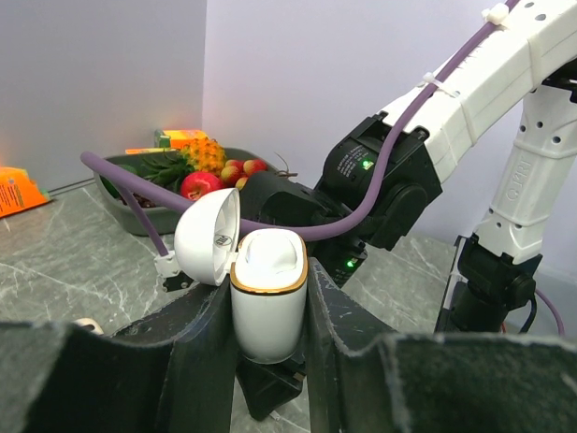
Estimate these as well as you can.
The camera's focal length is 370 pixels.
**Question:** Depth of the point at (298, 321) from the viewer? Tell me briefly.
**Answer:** Somewhere near 4.1 in.

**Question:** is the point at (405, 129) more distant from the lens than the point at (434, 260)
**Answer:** No.

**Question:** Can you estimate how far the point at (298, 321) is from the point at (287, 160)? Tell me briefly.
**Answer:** Looks like 32.7 in.

